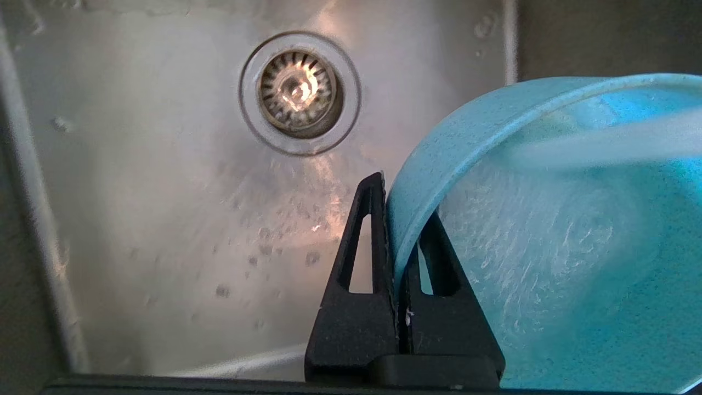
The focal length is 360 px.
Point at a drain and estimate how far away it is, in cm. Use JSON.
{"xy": [298, 84], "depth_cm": 36.1}
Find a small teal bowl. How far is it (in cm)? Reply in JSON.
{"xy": [598, 328], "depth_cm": 13.7}
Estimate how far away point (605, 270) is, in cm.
14.1
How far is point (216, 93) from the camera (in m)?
0.341
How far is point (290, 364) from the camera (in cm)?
38.6
